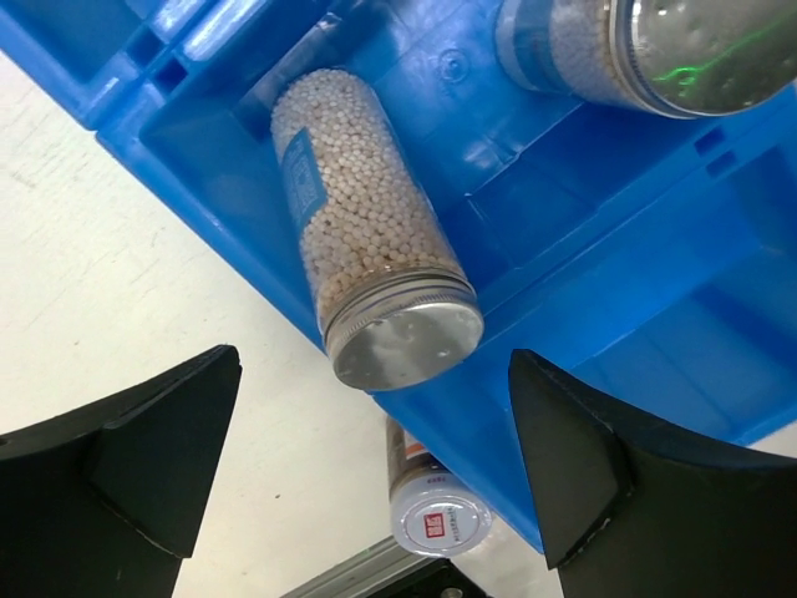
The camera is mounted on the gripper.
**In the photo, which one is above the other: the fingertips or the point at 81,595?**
The fingertips appear above the point at 81,595 in the photo.

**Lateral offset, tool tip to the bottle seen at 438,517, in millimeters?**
It's 35 millimeters right.

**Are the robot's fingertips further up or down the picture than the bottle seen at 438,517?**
In the picture, the robot's fingertips appear further up.

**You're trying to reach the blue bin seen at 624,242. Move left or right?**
The answer is right.

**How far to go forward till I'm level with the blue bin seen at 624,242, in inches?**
Estimated 2.5 inches.

